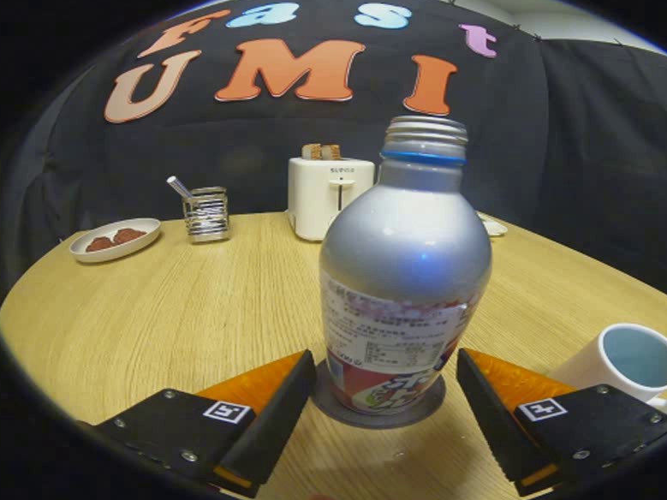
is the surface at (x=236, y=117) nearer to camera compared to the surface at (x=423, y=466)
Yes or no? no
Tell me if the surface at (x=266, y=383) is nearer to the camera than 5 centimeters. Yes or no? no
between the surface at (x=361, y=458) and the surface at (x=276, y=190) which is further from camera surface at (x=276, y=190)
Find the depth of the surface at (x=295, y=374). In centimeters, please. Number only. 11.6
